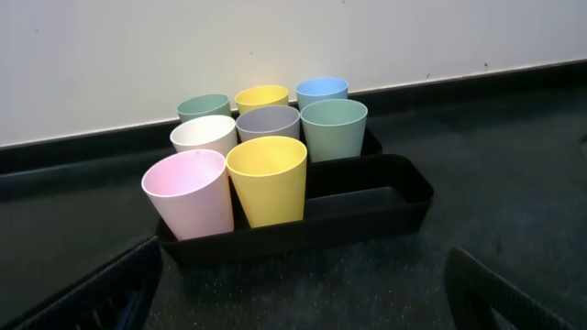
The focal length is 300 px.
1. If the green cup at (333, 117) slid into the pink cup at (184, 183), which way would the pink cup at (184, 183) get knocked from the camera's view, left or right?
Left.
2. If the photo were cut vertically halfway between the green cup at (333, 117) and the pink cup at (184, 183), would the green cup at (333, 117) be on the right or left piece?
Right.
